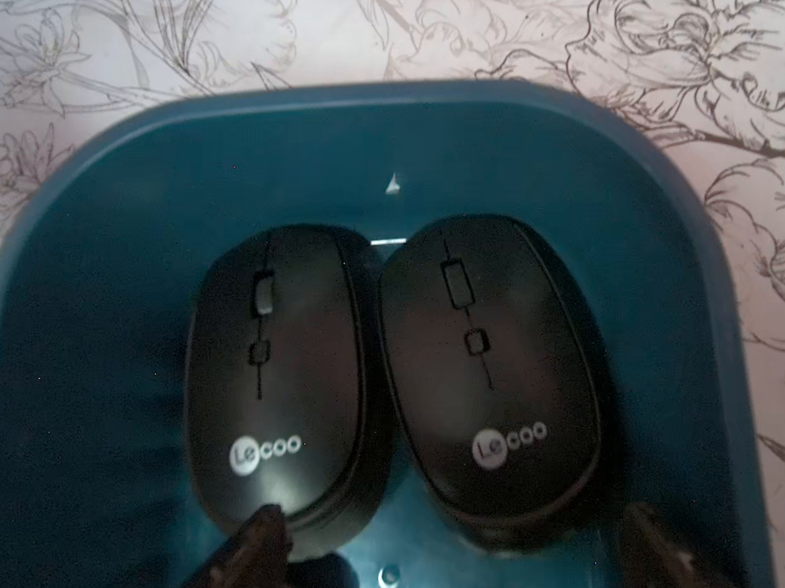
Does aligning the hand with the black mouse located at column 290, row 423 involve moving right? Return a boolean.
false
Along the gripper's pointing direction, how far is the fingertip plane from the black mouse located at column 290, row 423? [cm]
2.9 centimeters from the fingertips.
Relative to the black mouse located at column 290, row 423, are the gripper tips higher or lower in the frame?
The gripper tips are lower in the frame.
